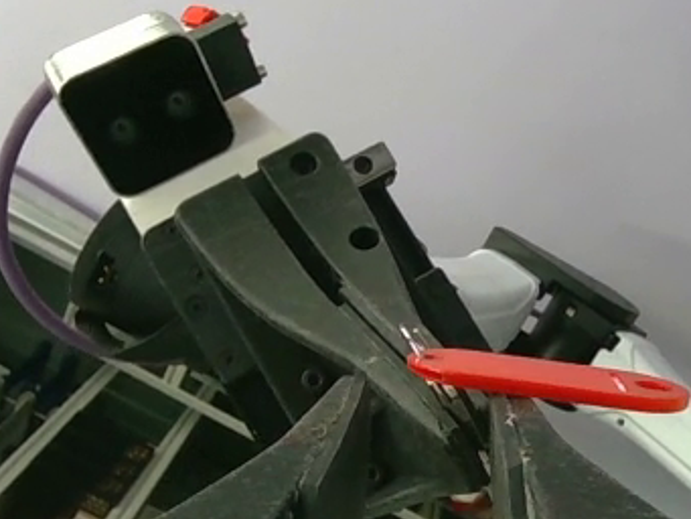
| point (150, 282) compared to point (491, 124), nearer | Point (150, 282). |
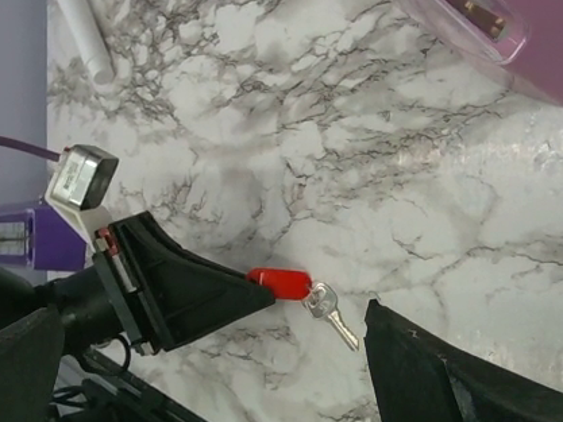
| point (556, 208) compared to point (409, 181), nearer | Point (556, 208). |
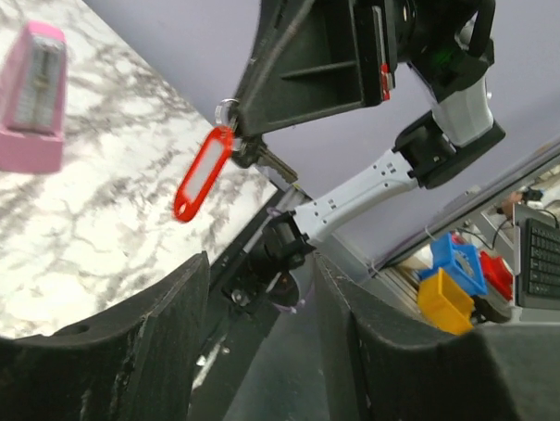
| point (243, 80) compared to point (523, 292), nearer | Point (243, 80). |
